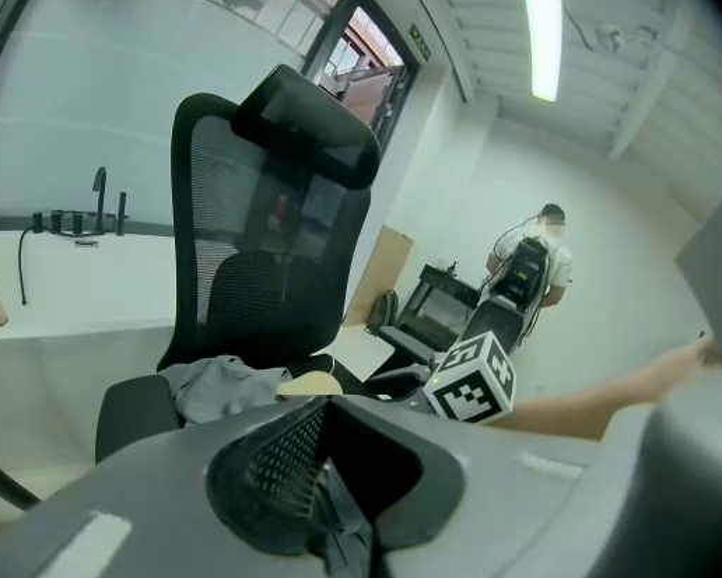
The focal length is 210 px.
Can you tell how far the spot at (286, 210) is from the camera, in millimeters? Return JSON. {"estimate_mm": 437}
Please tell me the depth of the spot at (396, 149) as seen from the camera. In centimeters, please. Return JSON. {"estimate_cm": 165.5}
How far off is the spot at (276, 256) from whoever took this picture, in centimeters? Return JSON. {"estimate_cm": 44.6}
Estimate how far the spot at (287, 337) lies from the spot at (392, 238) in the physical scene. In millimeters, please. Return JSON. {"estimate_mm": 1590}
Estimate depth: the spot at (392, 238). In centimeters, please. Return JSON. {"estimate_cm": 191.7}
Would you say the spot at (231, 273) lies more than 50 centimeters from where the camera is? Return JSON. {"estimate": false}
